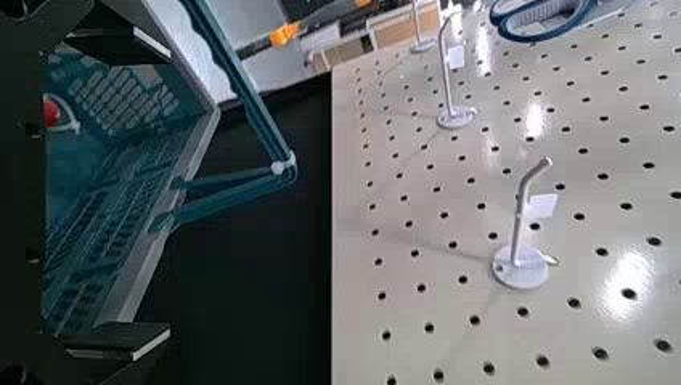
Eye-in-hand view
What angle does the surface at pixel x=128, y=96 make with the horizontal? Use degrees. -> 82
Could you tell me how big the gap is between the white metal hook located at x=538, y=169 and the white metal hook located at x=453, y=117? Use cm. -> 15.7
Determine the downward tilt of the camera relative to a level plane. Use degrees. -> 43
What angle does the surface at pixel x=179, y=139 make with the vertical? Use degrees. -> 87
